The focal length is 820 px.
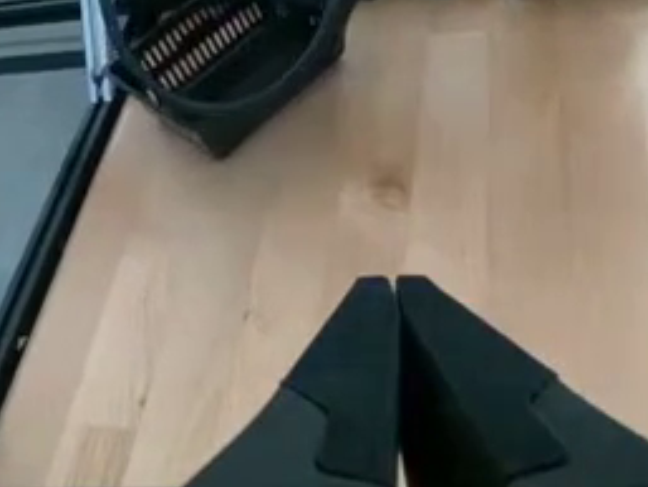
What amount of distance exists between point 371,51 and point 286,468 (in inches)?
22.44

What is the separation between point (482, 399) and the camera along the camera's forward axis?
7.3cm

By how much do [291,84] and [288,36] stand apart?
61mm

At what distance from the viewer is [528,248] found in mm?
473

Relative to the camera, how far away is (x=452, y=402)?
0.076m

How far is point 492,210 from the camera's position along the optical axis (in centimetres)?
49.5

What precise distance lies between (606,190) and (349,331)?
42.9 cm

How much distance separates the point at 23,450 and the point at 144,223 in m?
0.165

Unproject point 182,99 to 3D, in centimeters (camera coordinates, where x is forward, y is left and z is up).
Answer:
(56.8, 9.9, 10.1)

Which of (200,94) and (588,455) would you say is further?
(200,94)

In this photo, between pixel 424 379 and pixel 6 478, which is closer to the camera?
pixel 424 379

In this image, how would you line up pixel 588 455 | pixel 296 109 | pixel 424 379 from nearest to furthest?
pixel 588 455 < pixel 424 379 < pixel 296 109

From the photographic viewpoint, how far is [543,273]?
46.0 centimetres

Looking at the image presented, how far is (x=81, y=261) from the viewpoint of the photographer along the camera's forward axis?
558 mm

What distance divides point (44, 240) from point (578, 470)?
0.557 meters

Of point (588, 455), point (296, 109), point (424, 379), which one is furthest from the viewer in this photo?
point (296, 109)

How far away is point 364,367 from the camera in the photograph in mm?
79

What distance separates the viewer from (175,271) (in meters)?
0.530

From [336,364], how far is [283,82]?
508 millimetres

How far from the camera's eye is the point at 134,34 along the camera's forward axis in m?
0.693

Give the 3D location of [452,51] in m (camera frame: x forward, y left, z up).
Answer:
(0.585, -0.093, 0.139)

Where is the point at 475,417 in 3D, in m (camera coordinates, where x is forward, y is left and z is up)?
(0.071, -0.013, -0.015)

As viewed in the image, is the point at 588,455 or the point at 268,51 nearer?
the point at 588,455
